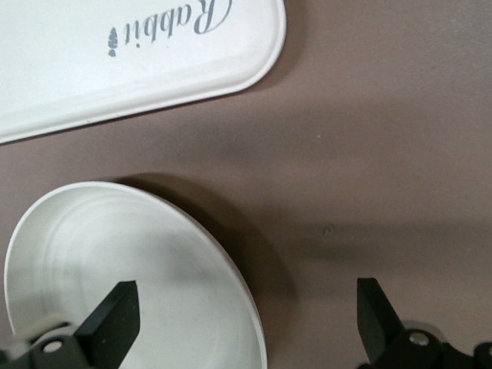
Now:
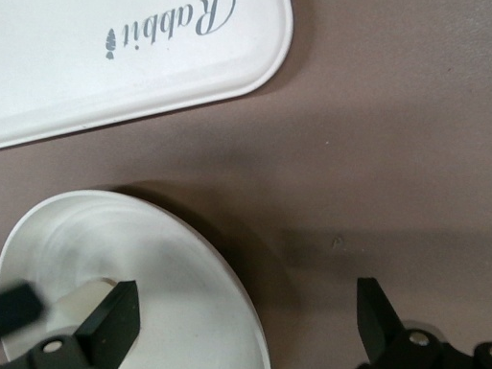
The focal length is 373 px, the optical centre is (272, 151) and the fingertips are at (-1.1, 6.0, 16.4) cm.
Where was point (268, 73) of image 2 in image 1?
[262, 70]
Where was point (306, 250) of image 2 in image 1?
[302, 240]
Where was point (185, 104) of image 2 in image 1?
[184, 100]
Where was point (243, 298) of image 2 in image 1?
[241, 287]
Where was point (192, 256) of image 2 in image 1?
[192, 245]
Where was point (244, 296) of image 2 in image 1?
[242, 285]
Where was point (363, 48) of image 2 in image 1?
[353, 46]
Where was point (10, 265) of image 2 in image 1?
[17, 255]
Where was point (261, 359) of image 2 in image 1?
[257, 343]
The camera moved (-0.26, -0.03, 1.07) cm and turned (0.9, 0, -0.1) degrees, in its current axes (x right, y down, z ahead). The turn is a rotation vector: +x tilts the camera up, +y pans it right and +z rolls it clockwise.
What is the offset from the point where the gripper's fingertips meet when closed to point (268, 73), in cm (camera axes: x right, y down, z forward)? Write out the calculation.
Match in image 1: (262, 70)
Lens distortion: small
Corrected for the turn = (262, 70) rotated by (-0.9, 0, 0.1) degrees = (262, 76)
Shift in x = 262 - 268 = -6 px, too small to triangulate
Depth by eye: about 18.1 cm
Right of the camera = (x - centre x) * depth / focal length = (268 - 272) * 18.1 / 373 = -0.2 cm
Down from the camera = (y - centre y) * depth / focal length = (73 - 151) * 18.1 / 373 = -3.8 cm
Offset = (right, down, depth) - fingertips = (-0.2, -3.8, 18.1) - (-1.1, 6.0, 16.4) = (0.9, -9.8, 1.7) cm
Is that point where the fingertips would close? no
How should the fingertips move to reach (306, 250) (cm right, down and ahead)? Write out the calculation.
Match in image 1: (302, 240)
Lens distortion: small
Corrected for the turn = (302, 240) rotated by (-0.9, 0, 0.1) degrees = (302, 246)
Shift in x = 302 - 306 = -4 px, too small to triangulate
Depth by eye: about 20.2 cm
Right of the camera = (x - centre x) * depth / focal length = (306 - 272) * 20.2 / 373 = 1.8 cm
Down from the camera = (y - centre y) * depth / focal length = (250 - 151) * 20.2 / 373 = 5.4 cm
Offset = (right, down, depth) - fingertips = (1.8, 5.4, 20.2) - (-1.1, 6.0, 16.4) = (2.9, -0.6, 3.8) cm
Is that point where the fingertips would close? no
